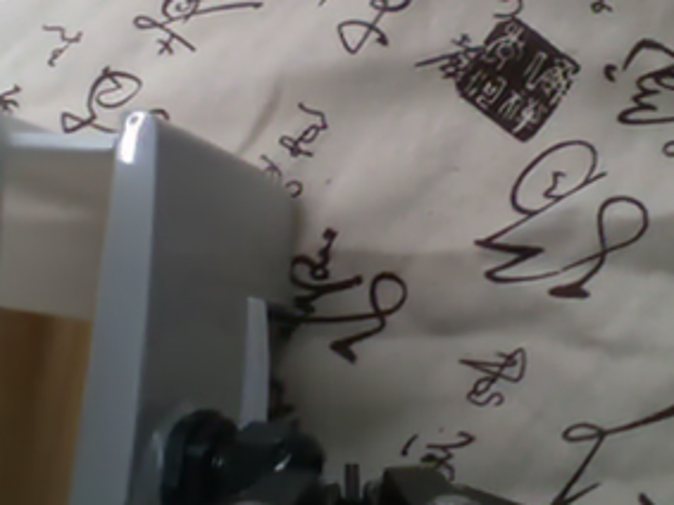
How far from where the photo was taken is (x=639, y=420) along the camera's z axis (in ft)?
1.000

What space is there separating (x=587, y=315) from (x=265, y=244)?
0.314ft

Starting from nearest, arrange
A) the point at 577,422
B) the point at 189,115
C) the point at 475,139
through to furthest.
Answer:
the point at 577,422 → the point at 475,139 → the point at 189,115

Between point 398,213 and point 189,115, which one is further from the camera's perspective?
point 189,115

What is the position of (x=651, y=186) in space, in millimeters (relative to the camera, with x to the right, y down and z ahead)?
(91, -19, 309)

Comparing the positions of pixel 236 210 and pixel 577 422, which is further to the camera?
pixel 577 422

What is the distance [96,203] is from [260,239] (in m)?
0.047

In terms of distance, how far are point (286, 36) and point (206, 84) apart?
34 mm

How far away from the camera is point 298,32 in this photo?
0.360 metres

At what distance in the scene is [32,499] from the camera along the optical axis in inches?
11.62

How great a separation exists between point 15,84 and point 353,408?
7.09 inches

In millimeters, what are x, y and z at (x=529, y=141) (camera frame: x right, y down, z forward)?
(59, -34, 328)

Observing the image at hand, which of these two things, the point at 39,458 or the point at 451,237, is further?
the point at 451,237

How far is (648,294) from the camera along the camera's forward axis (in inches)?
12.10

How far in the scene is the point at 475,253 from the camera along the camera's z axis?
12.90 inches

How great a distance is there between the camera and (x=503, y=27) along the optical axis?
32.7 cm

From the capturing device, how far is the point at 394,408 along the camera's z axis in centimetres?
33.2

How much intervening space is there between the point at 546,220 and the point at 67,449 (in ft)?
0.492

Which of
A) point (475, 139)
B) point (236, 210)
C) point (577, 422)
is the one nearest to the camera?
point (236, 210)

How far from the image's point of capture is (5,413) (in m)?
0.301

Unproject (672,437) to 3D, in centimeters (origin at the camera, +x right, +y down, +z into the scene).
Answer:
(9.3, 5.1, 30.1)

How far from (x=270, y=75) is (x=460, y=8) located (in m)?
0.070

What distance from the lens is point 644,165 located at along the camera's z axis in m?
0.312
